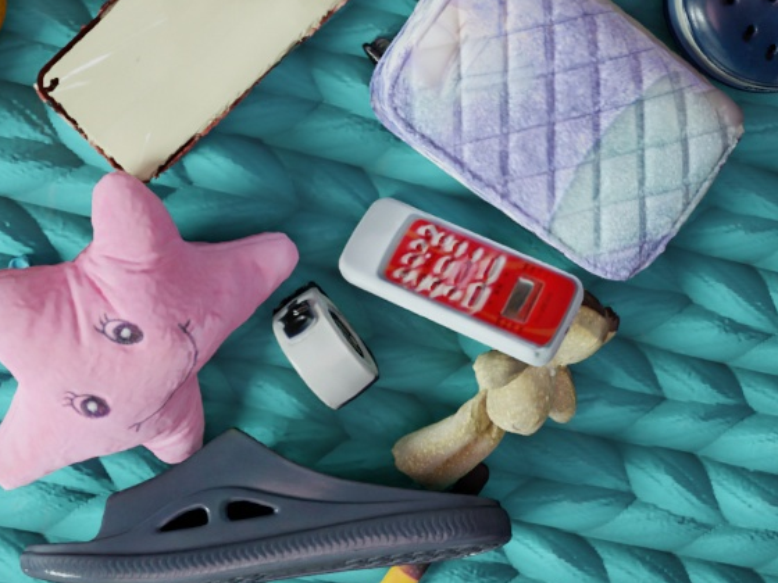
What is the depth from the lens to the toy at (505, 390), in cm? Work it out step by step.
Opposite edges: (393, 457), (617, 328)
True size across the view ≈ 15.2 cm
Size in pixels = √((617 − 393)² + (457 − 328)²) = 258 px
Focal length ≈ 1270 px
Distance = focal length × true size / size in pixels = 1270 × 15.2 / 258 = 74.8 cm
